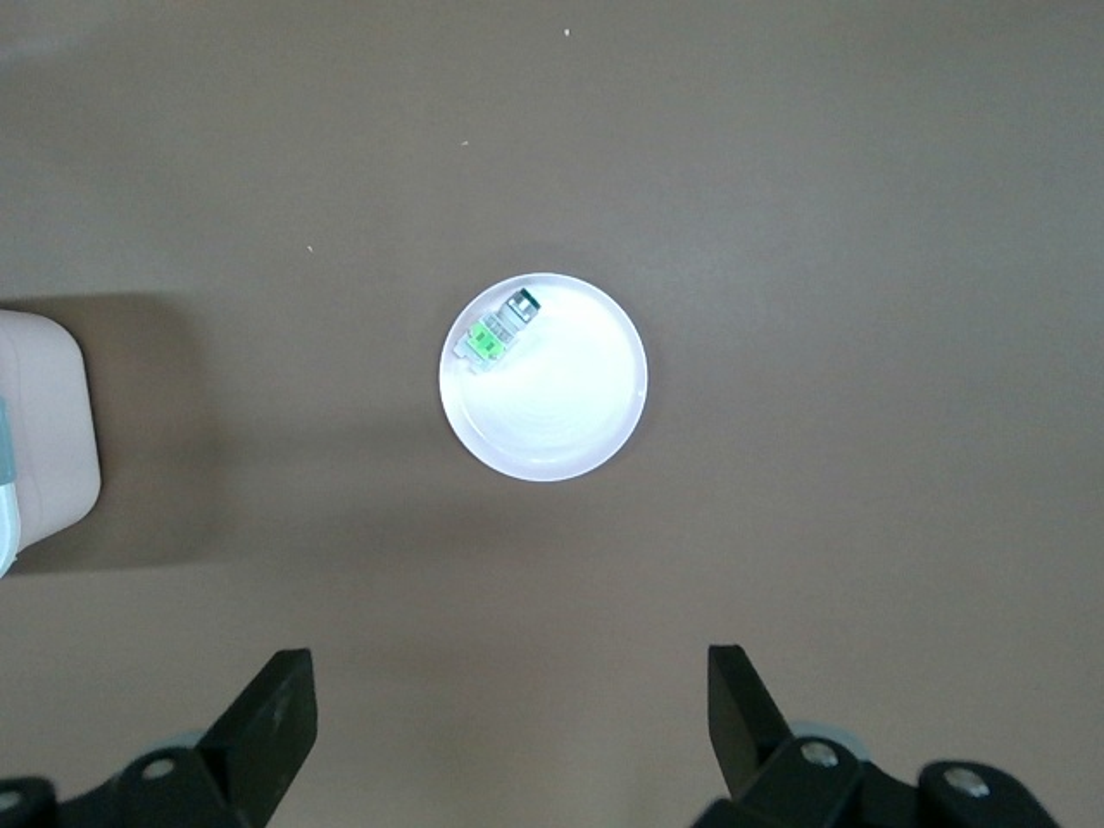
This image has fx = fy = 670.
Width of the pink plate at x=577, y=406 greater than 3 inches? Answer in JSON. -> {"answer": true}
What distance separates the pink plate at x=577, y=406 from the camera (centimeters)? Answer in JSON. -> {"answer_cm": 60.6}
